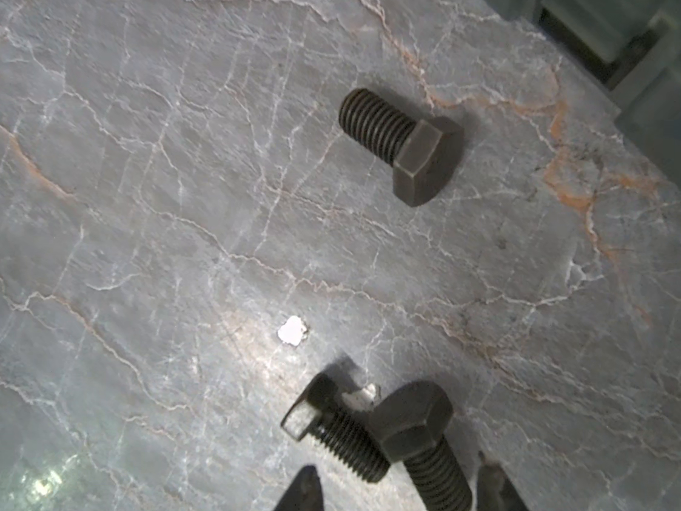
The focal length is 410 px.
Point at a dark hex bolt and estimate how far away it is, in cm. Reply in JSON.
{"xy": [316, 417], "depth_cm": 11.3}
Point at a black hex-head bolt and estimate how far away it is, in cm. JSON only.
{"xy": [433, 468], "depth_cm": 11.0}
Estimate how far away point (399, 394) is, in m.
0.121
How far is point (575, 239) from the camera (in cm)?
11.8
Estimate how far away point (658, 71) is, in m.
0.080
